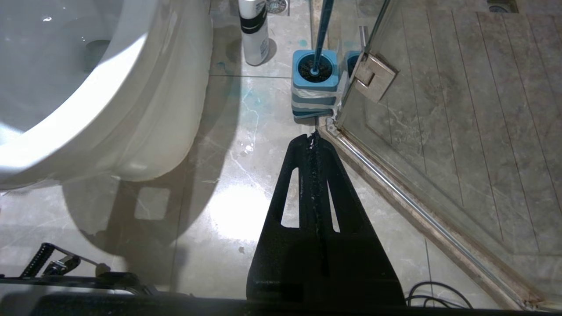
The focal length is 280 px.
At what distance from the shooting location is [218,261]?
64.0 centimetres

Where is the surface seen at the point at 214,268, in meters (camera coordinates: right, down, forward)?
(-0.152, 0.248, 0.635)

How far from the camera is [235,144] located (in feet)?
2.434

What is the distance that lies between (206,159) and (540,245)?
701 millimetres

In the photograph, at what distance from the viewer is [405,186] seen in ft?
2.125

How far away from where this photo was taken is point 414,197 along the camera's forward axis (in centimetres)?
63.8

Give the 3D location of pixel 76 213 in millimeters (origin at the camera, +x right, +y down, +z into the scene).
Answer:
(-497, 135, 680)

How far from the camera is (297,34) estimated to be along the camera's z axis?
886mm

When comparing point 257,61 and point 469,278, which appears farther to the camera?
point 257,61

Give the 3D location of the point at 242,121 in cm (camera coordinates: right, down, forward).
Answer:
(-10.6, -10.0, 76.7)

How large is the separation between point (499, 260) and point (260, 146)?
0.592 meters

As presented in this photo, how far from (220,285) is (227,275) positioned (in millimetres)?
25

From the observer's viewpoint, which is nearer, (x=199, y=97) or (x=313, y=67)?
(x=313, y=67)

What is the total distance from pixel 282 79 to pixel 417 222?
518 millimetres

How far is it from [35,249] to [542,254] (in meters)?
1.042

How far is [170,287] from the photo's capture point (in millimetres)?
621

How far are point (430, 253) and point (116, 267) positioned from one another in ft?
2.351

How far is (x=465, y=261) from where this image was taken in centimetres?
60.4

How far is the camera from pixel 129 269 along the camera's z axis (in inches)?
24.99

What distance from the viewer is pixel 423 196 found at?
617 millimetres
